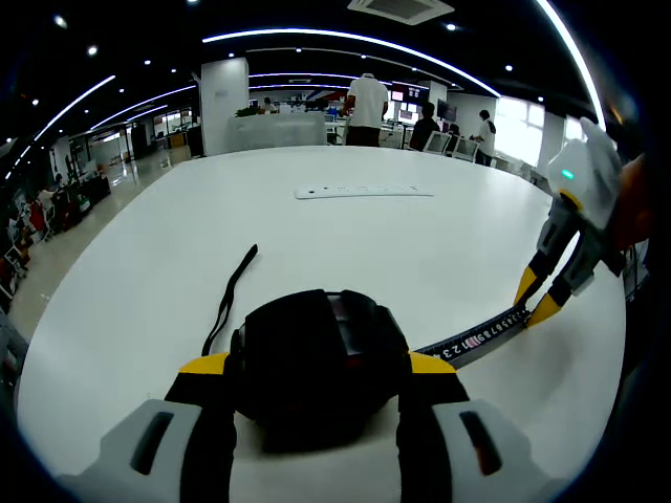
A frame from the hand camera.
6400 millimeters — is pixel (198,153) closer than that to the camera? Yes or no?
Yes.
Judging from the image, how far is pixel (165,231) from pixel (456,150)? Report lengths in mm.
Around 3553 millimeters, point to point.
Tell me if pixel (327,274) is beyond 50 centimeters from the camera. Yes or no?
No.
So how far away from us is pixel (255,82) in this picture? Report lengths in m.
Estimated at 4.474 meters.
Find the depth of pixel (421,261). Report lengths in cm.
I'd say 24.0 centimeters.
